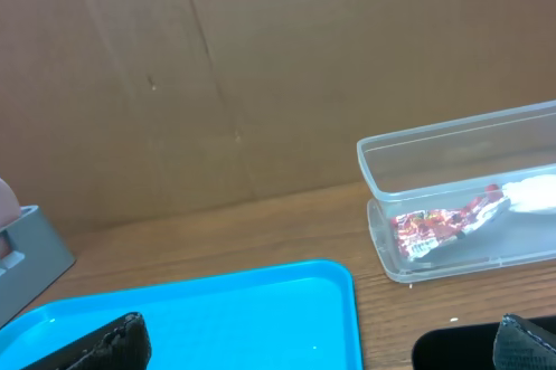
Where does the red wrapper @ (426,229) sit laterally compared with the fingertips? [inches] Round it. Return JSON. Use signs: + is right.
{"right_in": 4}
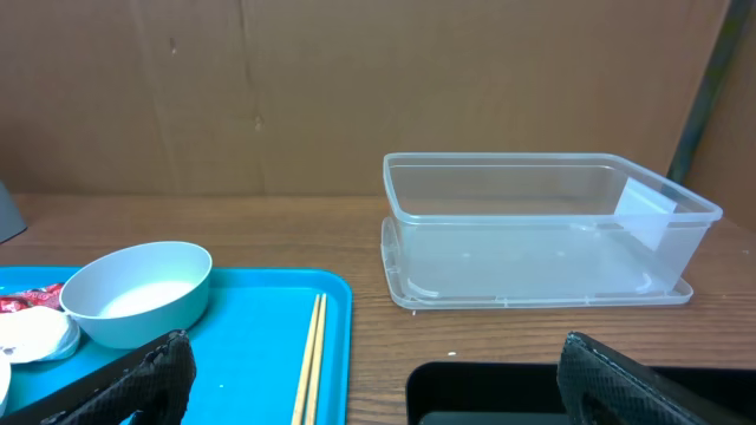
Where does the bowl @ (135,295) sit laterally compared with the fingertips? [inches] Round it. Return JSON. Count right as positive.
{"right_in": -10}
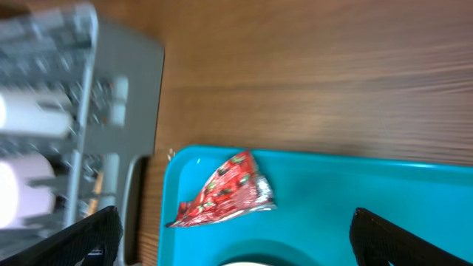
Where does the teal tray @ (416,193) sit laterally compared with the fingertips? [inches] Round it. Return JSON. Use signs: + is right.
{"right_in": 6}
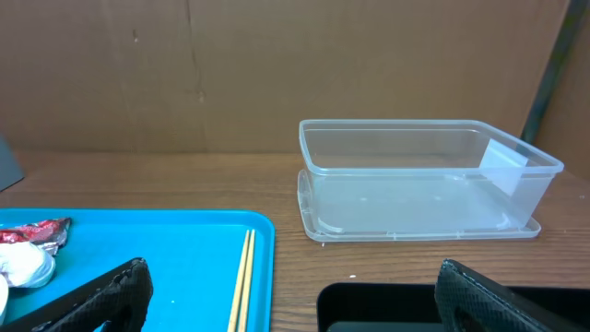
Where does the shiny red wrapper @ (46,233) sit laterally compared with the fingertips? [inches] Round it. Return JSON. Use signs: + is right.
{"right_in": -12}
